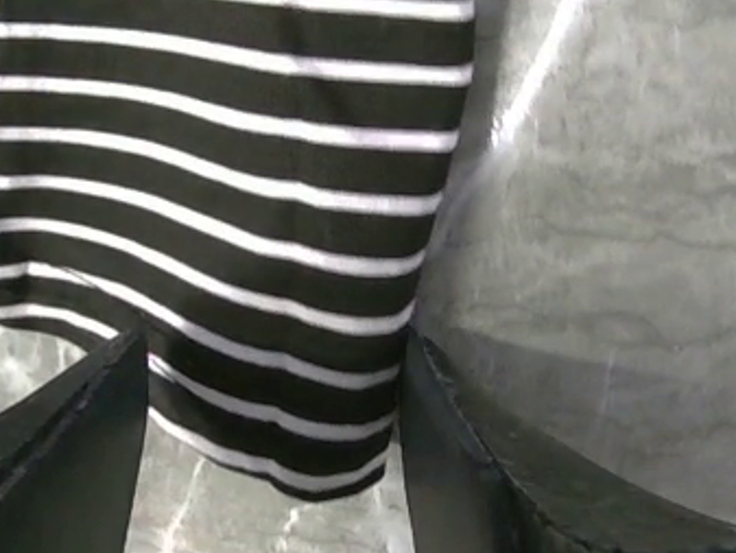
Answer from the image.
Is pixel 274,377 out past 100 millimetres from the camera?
yes

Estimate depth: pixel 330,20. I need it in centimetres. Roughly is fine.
12 centimetres

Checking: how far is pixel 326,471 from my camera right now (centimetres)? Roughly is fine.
15 centimetres

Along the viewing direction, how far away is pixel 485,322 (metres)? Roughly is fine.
0.14 metres

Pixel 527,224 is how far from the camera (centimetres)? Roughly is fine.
13 centimetres

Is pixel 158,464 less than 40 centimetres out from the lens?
yes

